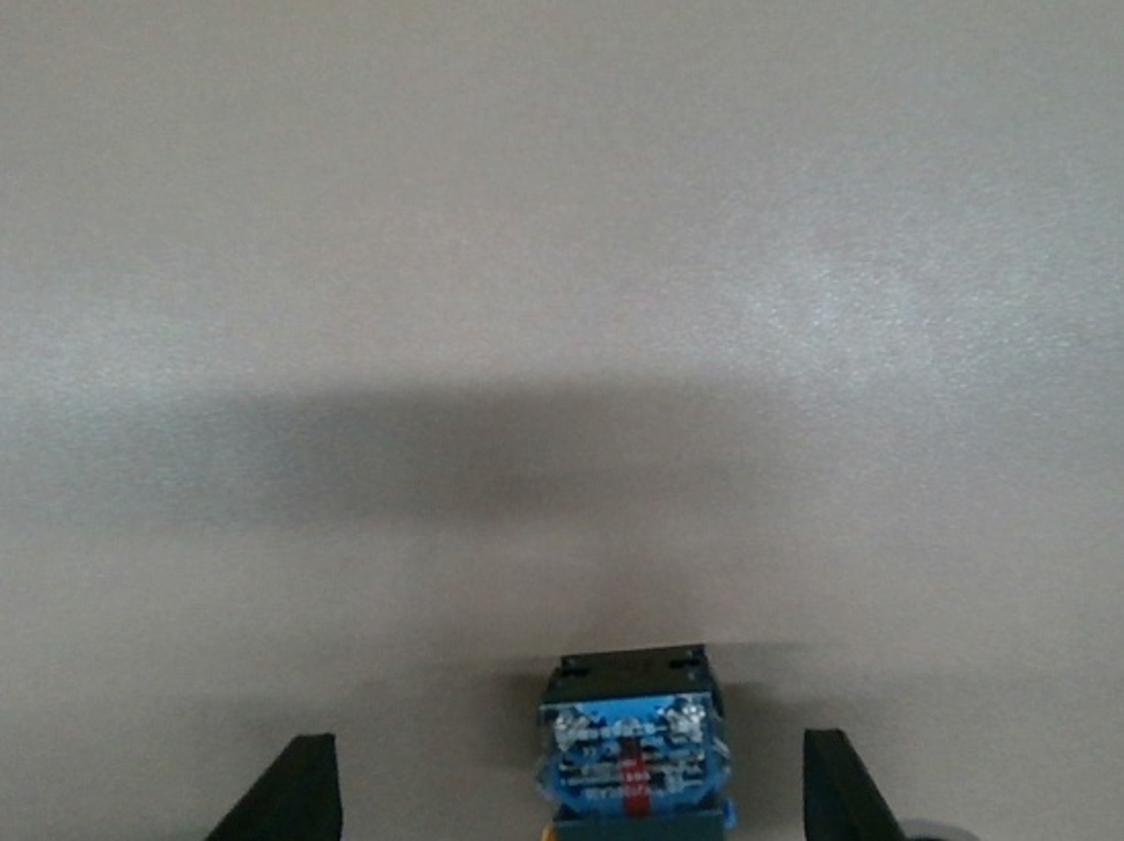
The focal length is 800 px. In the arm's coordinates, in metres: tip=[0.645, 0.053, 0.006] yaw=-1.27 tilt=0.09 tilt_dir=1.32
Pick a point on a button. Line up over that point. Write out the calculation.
Button: pixel (635, 772)
Where the gripper would land: (570, 745)
Error right in the picture ≈ 0.014 m
Error up in the picture ≈ 0.001 m
Picture right, in the arm's axes = (cos(yaw), sin(yaw)) = (cos(-1.27), sin(-1.27)) = (0.296, -0.955)
Picture up, in the arm's axes = (-sin(yaw), cos(yaw)) = (0.955, 0.296)
Move = error right × picture right + error up × picture up = 0.014 × (0.296, -0.955) + 0.001 × (0.955, 0.296) = (0.005, -0.013) m
Goal = tip + move = (0.645, 0.053) + (0.005, -0.013) = (0.650, 0.040) m
Length of the move = √(0.005² + (-0.013)²) = 0.014 m
Already lined up (within 0.02 m)? 0.014 < 0.02, so yes
